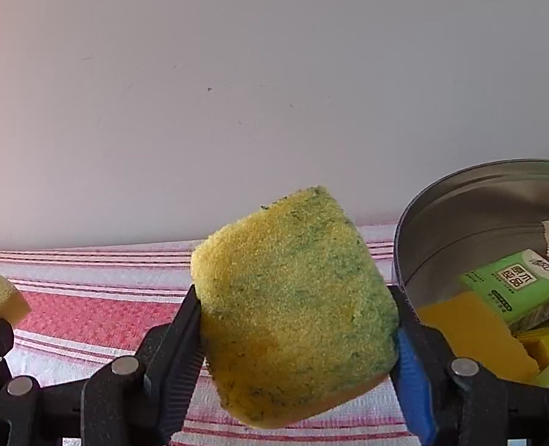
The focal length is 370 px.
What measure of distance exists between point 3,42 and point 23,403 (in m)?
0.448

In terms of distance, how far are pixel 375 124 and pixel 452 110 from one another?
0.268 feet

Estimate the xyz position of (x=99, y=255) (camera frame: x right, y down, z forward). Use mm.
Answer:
(-209, 41, 412)

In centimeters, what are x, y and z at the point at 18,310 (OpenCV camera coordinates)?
(-17.9, 6.4, 21.2)

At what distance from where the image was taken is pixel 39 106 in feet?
1.162

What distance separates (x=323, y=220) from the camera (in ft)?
0.389

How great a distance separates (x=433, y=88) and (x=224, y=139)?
0.211 meters

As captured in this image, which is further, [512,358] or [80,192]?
[80,192]

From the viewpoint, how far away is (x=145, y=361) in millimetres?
82

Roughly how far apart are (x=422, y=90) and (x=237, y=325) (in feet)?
1.010

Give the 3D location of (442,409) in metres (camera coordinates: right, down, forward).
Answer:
(0.035, 0.041, 0.068)

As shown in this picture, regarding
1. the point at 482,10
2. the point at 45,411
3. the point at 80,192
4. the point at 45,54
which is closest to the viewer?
the point at 45,411

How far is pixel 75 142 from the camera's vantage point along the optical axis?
371 millimetres

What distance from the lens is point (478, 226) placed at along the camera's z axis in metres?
0.271

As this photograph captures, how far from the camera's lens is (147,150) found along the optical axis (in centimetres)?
37.0

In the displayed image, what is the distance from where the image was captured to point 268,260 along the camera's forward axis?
11.3 centimetres

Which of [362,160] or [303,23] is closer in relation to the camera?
[303,23]

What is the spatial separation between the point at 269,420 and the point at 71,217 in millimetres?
409

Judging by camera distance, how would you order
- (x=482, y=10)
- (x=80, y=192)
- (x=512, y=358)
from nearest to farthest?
(x=512, y=358) < (x=482, y=10) < (x=80, y=192)

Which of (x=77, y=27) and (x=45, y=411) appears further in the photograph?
(x=77, y=27)

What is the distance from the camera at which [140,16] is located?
0.306m

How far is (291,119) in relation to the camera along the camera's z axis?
0.345m

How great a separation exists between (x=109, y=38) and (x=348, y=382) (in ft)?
1.212
